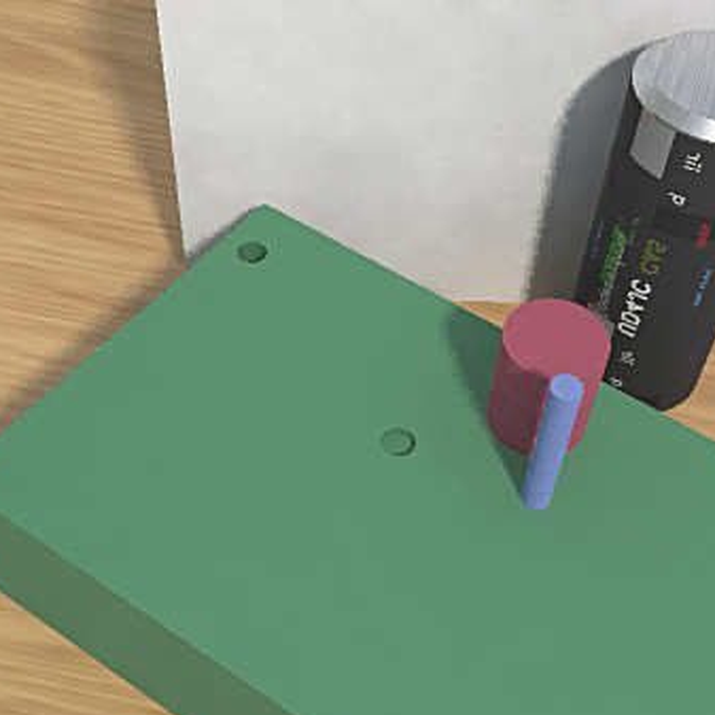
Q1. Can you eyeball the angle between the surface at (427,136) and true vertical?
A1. Approximately 0°.

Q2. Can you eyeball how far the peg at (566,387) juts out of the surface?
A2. Approximately 5.0 cm.

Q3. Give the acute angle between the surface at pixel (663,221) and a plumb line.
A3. Approximately 0°.

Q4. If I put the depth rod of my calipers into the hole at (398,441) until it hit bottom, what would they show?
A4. Approximately 0.3 cm.

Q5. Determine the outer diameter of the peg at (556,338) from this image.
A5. Approximately 3.0 cm.

